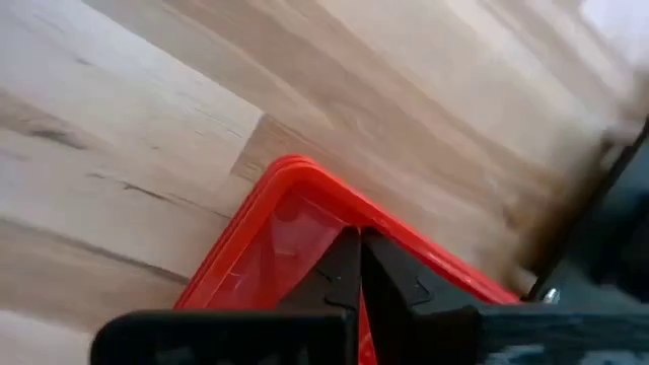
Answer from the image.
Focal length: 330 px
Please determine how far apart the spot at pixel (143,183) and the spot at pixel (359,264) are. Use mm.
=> I get 111 mm.
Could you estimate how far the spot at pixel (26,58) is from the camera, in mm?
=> Around 121 mm.
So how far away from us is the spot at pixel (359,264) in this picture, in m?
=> That's 0.078 m.
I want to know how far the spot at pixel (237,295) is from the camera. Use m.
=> I'd estimate 0.162 m.
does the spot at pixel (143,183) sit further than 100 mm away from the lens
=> yes
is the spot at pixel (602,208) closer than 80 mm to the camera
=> no
